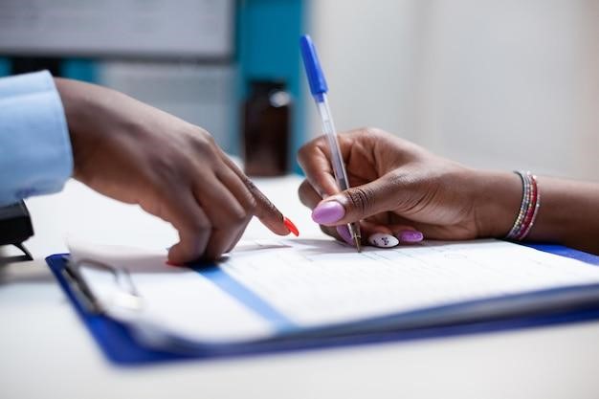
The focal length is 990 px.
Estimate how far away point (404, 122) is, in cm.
125.6
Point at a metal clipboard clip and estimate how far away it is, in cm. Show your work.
Pixel: (88, 296)
Opposite edges: (61, 271), (143, 303)
Size in the image = sqrt((143 - 61)**2 + (303 - 271)**2) = 88 px
Actual size ~ 4.5 cm
Depth = focal length * actual size / size in the image = 990 * 4.5 / 88 = 50.6 cm
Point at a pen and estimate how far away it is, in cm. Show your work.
Pixel: (326, 121)
Opposite edges: (305, 34), (359, 251)
Size in the image = sqrt((359 - 305)**2 + (251 - 34)**2) = 224 px
Actual size ~ 15.1 cm
Depth = focal length * actual size / size in the image = 990 * 15.1 / 224 = 66.7 cm
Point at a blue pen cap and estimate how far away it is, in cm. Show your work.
Pixel: (313, 66)
Opposite edges: (304, 34), (321, 94)
Size in the image = sqrt((321 - 304)**2 + (94 - 34)**2) = 62 px
Actual size ~ 4.2 cm
Depth = focal length * actual size / size in the image = 990 * 4.2 / 62 = 67.1 cm
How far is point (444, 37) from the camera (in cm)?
115.4
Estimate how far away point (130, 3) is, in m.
1.196
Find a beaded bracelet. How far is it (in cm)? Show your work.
Pixel: (525, 207)
Opposite edges: (520, 240), (532, 174)
Size in the image = sqrt((532 - 520)**2 + (240 - 174)**2) = 67 px
Actual size ~ 4.5 cm
Depth = focal length * actual size / size in the image = 990 * 4.5 / 67 = 66.5 cm
